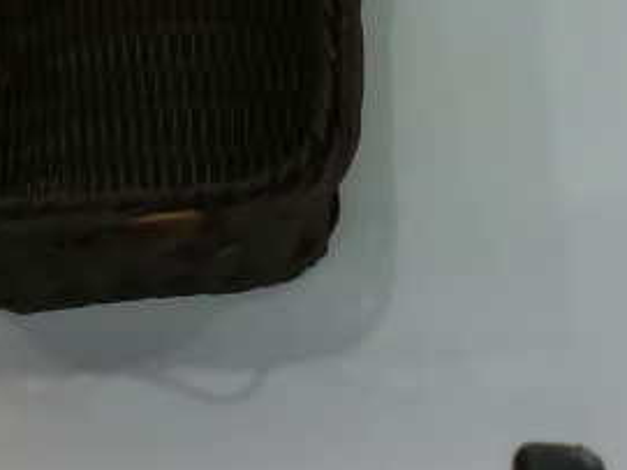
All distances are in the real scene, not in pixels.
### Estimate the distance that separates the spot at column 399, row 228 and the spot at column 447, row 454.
The real-world distance between the spot at column 399, row 228 and the spot at column 447, row 454 is approximately 9.3 centimeters.

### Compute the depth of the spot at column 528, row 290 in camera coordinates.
In camera coordinates, the spot at column 528, row 290 has a depth of 52.7 centimeters.

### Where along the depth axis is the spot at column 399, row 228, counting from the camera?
The z-distance from the camera to the spot at column 399, row 228 is 54.5 centimeters.

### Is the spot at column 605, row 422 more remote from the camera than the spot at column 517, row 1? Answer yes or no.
No.

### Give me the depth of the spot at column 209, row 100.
The z-distance from the camera to the spot at column 209, row 100 is 57.4 centimeters.

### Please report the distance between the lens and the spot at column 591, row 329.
Along the camera's viewing axis, the spot at column 591, row 329 is 51.8 centimeters out.

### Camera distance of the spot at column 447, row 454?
From the lens, the spot at column 447, row 454 is about 49.9 centimeters away.

